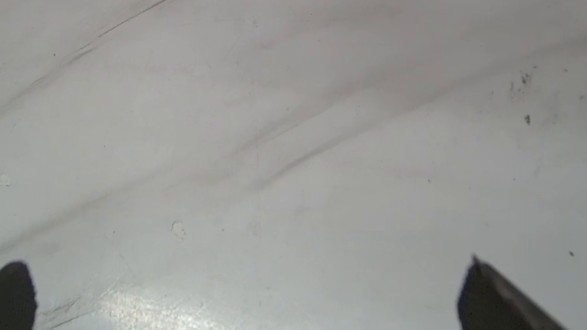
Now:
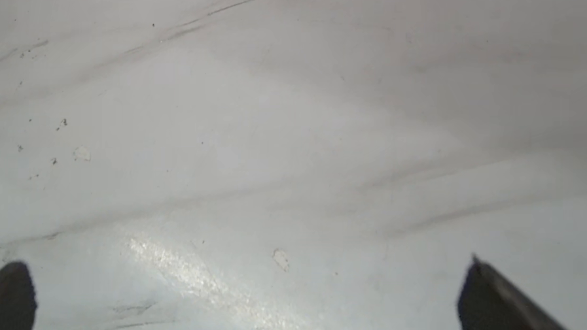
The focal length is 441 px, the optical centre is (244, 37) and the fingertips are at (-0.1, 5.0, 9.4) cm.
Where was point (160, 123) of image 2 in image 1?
[68, 137]
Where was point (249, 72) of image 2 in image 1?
[136, 77]
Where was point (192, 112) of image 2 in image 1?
[94, 121]
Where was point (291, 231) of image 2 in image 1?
[183, 203]
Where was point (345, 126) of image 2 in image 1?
[216, 105]
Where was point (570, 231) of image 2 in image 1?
[387, 149]
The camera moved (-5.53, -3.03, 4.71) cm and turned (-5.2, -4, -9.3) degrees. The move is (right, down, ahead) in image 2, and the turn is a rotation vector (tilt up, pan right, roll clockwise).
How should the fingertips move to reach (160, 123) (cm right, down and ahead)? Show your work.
Same point in image 1: (68, 137)
Lens distortion: small
Corrected for the turn = (68, 137) rotated by (5.2, 4, 9.3) degrees = (95, 68)
Parallax in x = 95 - 160 = -65 px
Pixels from centre = 95 - 244 = -149 px
Depth = (focal length * move right - pixels from centre * move ahead) / parallax = (441 * (-5.53) - (-149) * 4.71) / (-65) = (-2438.73 - (-701.79)) / (-65) = -1736.94 / (-65) = 26.7 cm
Right of the camera ~ -5.1 cm
Down from the camera ~ 4.9 cm
From the fingertips = (right, down, depth) - fingertips = (-5.1, 4.9, 26.7) - (-0.1, 5.0, 9.4) = (-5.0, -0.1, 17.3) cm
Would the fingertips close on that exact spot? no
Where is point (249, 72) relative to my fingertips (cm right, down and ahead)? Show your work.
Same point in image 1: (136, 77)
Lens distortion: small
Corrected for the turn = (136, 77) rotated by (5.2, 4, 9.3) degrees = (167, 22)
Parallax in x = 167 - 249 = -82 px
Pixels from centre = 167 - 244 = -77 px
Depth = (focal length * move right - pixels from centre * move ahead) / parallax = (441 * (-5.53) - (-77) * 4.71) / (-82) = (-2438.73 - (-362.67)) / (-82) = -2076.06 / (-82) = 25.3 cm
Right of the camera = (x - centre x) * depth / focal length = (249 - 244) * 25.3 / 441 = 0.3 cm
Down from the camera = (y - centre y) * depth / focal length = (72 - 37) * 25.3 / 441 = 2.0 cm
From the fingertips = (right, down, depth) - fingertips = (0.3, 2.0, 25.3) - (-0.1, 5.0, 9.4) = (0.4, -3.0, 15.9) cm
Would the fingertips close on that exact spot? no
